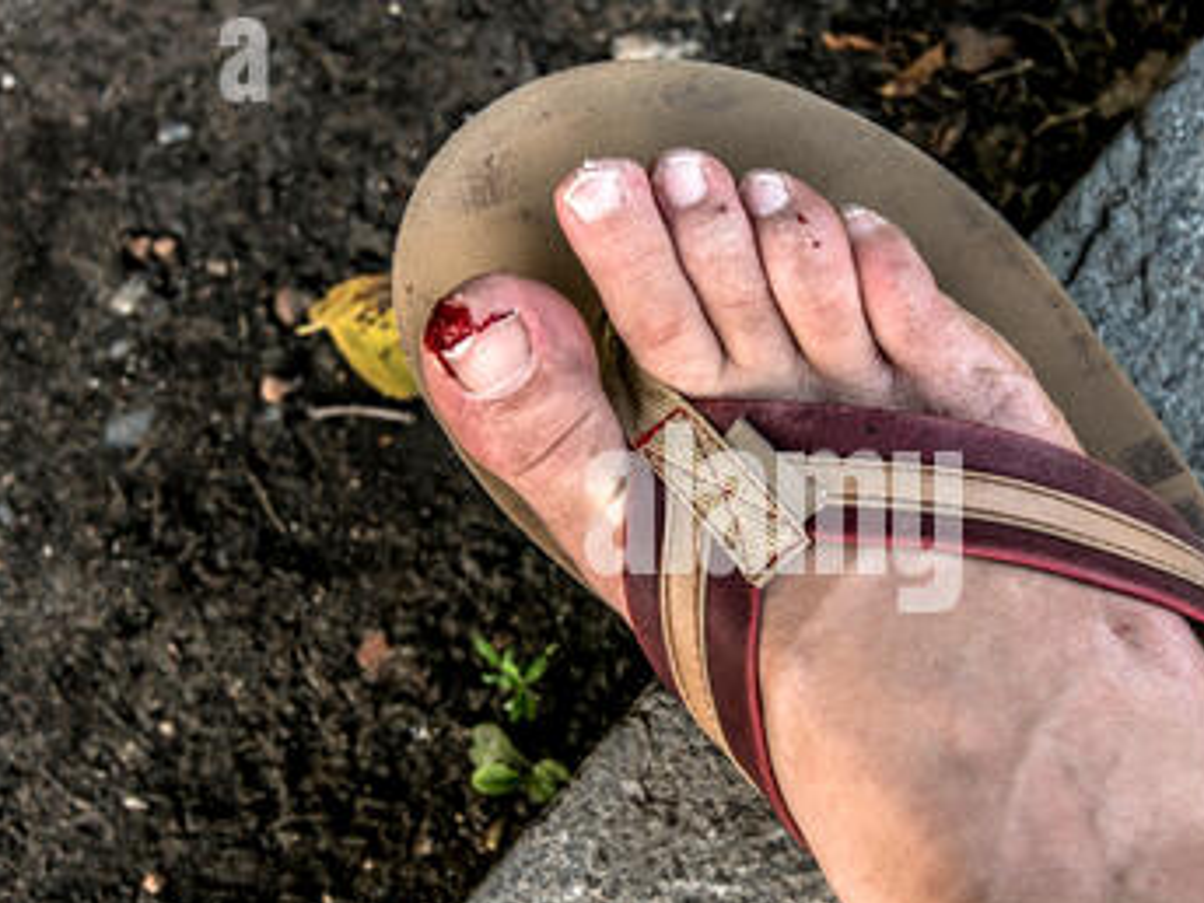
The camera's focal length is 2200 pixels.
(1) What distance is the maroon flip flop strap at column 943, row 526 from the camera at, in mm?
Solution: About 436 millimeters
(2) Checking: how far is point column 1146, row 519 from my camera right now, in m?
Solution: About 0.446 meters
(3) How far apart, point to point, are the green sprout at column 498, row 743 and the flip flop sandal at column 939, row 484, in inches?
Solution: About 5.6 inches
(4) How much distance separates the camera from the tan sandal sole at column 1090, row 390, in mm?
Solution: About 482 millimeters
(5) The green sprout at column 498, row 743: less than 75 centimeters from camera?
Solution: Yes
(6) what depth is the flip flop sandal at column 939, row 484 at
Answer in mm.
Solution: About 438 millimeters
